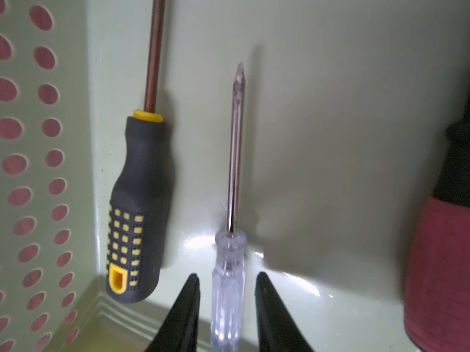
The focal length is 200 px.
> By how much, and which way, is the pink handle at (461, 252) off to the side of the gripper (cm)? Tell me briefly.
From here, 7.4 cm right.
> To aim the TCP right at the black-and-yellow screwdriver at (137, 203), is that up or down in the image? Tell me briefly.
Up, in the image.
> Sideways adjustment for the black-and-yellow screwdriver at (137, 203) (cm)? Tell me briefly.
4.5 cm left.
> Robot self-check: advance 3.6 cm in gripper direction; still short of the black-and-yellow screwdriver at (137, 203)? Reply YES or NO.
NO
